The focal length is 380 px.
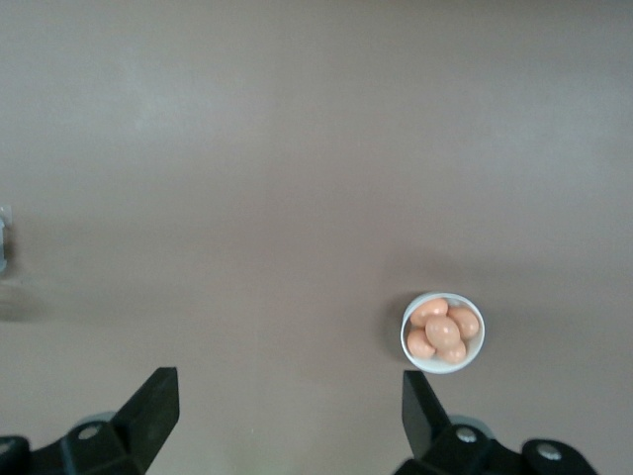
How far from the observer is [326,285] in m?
0.579

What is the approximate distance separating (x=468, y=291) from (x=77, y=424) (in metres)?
0.667

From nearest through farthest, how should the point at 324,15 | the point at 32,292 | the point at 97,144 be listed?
1. the point at 324,15
2. the point at 97,144
3. the point at 32,292

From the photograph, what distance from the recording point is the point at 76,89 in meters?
0.531

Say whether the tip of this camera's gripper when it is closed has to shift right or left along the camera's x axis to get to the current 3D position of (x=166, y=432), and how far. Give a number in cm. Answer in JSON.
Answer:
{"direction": "left", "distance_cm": 4.4}

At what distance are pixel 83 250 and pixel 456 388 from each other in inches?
24.27

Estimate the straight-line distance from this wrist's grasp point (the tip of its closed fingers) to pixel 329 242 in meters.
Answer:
0.407

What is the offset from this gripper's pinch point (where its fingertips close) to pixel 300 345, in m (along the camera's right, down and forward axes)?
(-0.019, 0.107, 0.433)

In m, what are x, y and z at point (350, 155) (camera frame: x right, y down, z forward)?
(0.045, -0.118, 0.543)

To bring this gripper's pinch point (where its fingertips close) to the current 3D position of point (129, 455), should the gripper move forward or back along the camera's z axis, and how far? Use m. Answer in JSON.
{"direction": "back", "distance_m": 0.056}

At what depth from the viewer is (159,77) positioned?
0.526 m

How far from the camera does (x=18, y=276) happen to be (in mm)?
583

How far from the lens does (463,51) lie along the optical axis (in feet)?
1.689

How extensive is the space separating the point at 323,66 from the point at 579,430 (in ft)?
2.276

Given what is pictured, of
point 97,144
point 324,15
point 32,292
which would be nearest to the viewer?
point 324,15

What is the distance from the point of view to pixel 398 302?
582mm

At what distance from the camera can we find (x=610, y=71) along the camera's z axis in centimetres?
51.7

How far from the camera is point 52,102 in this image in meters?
0.534

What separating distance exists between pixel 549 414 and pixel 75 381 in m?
0.768

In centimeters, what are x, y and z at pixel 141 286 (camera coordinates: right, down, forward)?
(-27.1, 7.3, 58.3)

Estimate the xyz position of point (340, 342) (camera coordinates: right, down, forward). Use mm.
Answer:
(34, 161, 595)

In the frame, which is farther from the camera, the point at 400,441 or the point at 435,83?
the point at 400,441

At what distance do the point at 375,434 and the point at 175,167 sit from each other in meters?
0.524

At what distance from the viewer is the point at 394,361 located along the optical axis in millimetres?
600

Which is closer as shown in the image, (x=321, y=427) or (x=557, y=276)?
(x=557, y=276)

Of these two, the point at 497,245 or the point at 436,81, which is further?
the point at 497,245

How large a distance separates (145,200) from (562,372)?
0.693 m
